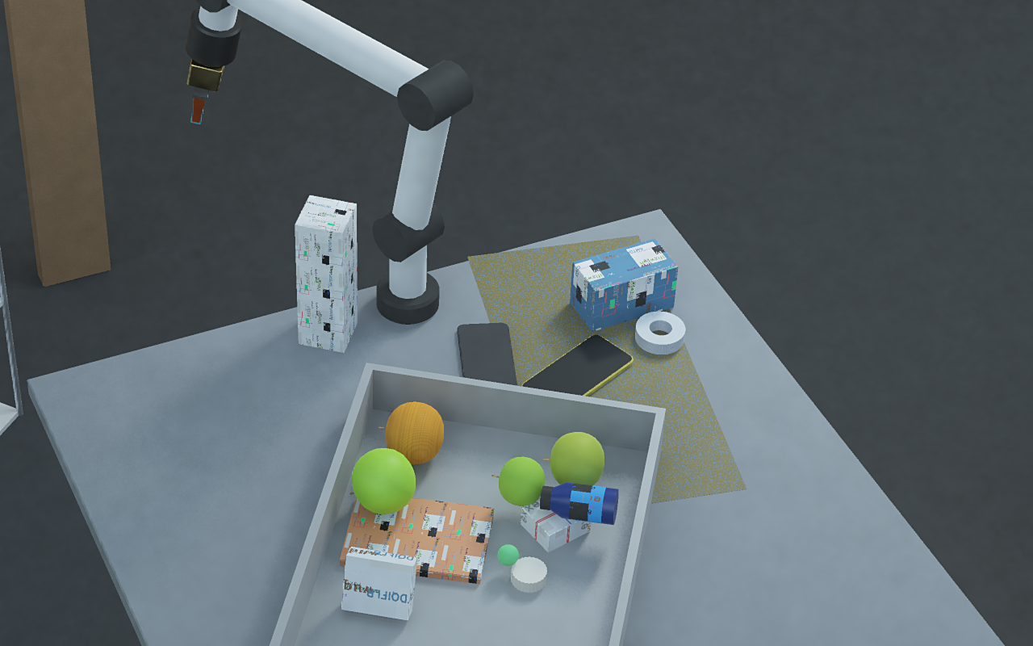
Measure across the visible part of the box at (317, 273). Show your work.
Physical size ≈ 8.3 cm
Opposite edges: (296, 274), (356, 273)
Size in the image = √((356 − 296)² + (274 − 273)²) = 60 px
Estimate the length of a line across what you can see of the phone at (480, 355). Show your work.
Physical size ≈ 7.0 cm
Opposite edges: (461, 358), (511, 352)
Size in the image = √((511 − 461)² + (358 − 352)²) = 50 px
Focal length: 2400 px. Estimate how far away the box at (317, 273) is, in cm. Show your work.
Depth = focal length × physical size / size in the image = 2400 × 8.3 / 60 = 332.0 cm
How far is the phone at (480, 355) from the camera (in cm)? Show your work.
Depth = focal length × physical size / size in the image = 2400 × 7.0 / 50 = 336.0 cm
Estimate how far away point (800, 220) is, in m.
4.862
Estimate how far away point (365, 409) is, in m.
3.149
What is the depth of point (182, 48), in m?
5.227
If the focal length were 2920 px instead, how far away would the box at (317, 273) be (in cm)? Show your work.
Depth = focal length × physical size / size in the image = 2920 × 8.3 / 60 = 403.9 cm
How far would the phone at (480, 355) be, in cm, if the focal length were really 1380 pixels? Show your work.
Depth = focal length × physical size / size in the image = 1380 × 7.0 / 50 = 193.2 cm
